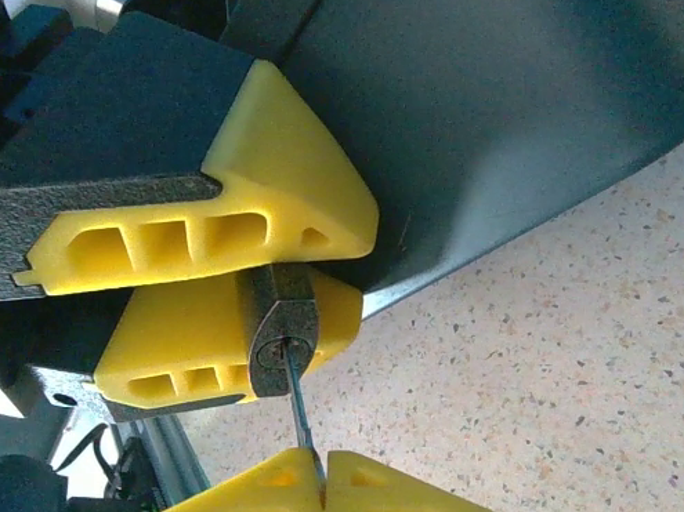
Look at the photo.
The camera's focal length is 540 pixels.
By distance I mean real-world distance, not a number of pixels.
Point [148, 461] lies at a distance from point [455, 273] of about 33.7 centimeters.
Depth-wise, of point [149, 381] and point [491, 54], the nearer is point [491, 54].
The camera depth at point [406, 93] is 9.7 centimeters.
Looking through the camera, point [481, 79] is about 8.8 centimeters away.
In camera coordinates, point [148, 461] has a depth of 45.7 centimeters.
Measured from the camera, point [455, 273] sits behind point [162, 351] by 15.8 centimeters.
